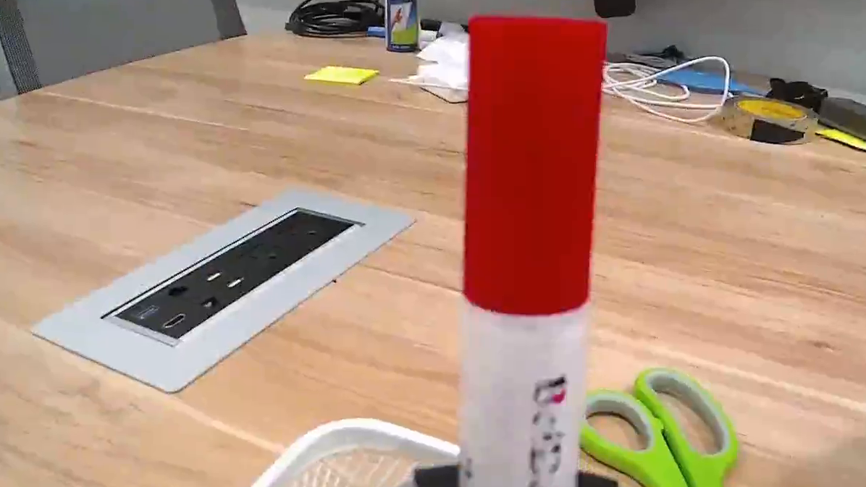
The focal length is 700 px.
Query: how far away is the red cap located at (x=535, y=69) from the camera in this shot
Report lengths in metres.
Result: 0.080 metres.
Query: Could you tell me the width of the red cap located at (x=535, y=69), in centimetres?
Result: 1.6 centimetres.
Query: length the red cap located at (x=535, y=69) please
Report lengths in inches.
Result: 1.4 inches.
